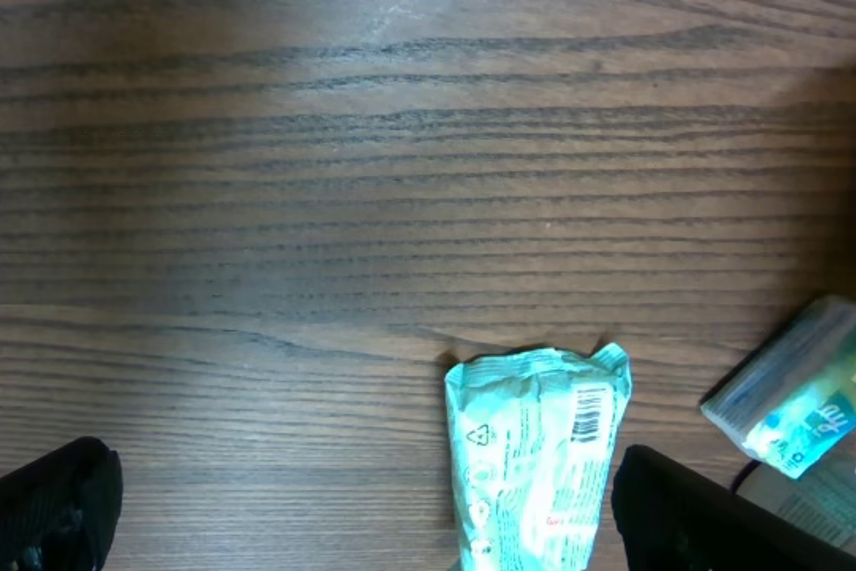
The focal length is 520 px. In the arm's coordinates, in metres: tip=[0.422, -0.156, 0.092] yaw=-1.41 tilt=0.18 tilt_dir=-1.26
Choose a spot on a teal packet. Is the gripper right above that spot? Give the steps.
Teal packet: pixel (787, 406)
Spot straight below the gripper: (309, 268)
Gap right in the image ≈ 0.199 m
Gap up in the image ≈ -0.066 m
Image right, in the arm's axes = (cos(yaw), sin(yaw)) = (cos(-1.41), sin(-1.41)) = (0.160, -0.987)
Image up, in the arm's axes = (-sin(yaw), cos(yaw)) = (0.987, 0.160)
Move = gap right × image right + gap up × image up = 0.199 × (0.160, -0.987) + (-0.066) × (0.987, 0.160) = (-0.033, -0.207) m
Goal = tip + move = (0.422, -0.156) + (-0.033, -0.207) = (0.389, -0.363) m
Length of the move = √((-0.033)² + (-0.207)²) = 0.210 m
Lined up (within 0.02 m)? 0.210 ≥ 0.02, so no
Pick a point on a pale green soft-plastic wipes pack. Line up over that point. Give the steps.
Pale green soft-plastic wipes pack: pixel (536, 402)
Spot straight below the gripper: (309, 268)
Gap right in the image ≈ 0.085 m
Gap up in the image ≈ -0.053 m
Image right, in the arm's axes = (cos(yaw), sin(yaw)) = (cos(-1.41), sin(-1.41)) = (0.160, -0.987)
Image up, in the arm's axes = (-sin(yaw), cos(yaw)) = (0.987, 0.160)
Move = gap right × image right + gap up × image up = 0.085 × (0.160, -0.987) + (-0.053) × (0.987, 0.160) = (-0.039, -0.092) m
Goal = tip + move = (0.422, -0.156) + (-0.039, -0.092) = (0.383, -0.248) m
Length of the move = √((-0.039)² + (-0.092)²) = 0.100 m
Already lined up (within 0.02 m)? 0.100 ≥ 0.02, so no
